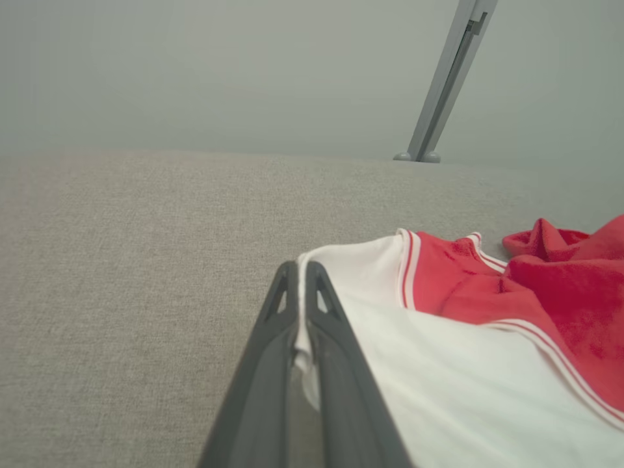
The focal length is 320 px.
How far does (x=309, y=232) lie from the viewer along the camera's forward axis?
0.259 m

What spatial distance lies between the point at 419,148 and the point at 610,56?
0.389 m

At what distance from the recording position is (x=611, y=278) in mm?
169

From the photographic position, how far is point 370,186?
33.6 cm

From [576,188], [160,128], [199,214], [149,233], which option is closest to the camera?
[149,233]

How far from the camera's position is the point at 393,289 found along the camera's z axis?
183 mm

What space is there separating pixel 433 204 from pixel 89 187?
0.323 metres

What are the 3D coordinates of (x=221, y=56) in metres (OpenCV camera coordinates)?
(-0.153, -0.301, 0.548)

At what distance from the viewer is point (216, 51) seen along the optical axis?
1.779 feet

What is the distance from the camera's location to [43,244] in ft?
0.740

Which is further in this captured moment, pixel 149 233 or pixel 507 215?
pixel 507 215

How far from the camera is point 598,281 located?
0.565 ft

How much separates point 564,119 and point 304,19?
0.591 metres

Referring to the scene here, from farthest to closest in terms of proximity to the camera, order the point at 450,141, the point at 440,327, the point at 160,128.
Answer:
the point at 450,141 → the point at 160,128 → the point at 440,327

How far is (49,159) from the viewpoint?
33.0 cm

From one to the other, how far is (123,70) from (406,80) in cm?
50.3

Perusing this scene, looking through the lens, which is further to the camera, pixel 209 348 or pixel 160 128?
pixel 160 128

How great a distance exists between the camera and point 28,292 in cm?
19.2

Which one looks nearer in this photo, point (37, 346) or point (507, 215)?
point (37, 346)

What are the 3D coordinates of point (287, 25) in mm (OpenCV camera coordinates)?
(-40, -340, 528)

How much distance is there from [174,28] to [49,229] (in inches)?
16.90

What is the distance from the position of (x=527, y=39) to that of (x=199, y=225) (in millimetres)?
675

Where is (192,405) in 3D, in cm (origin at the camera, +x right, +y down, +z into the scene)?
(-5.9, 8.5, 15.3)
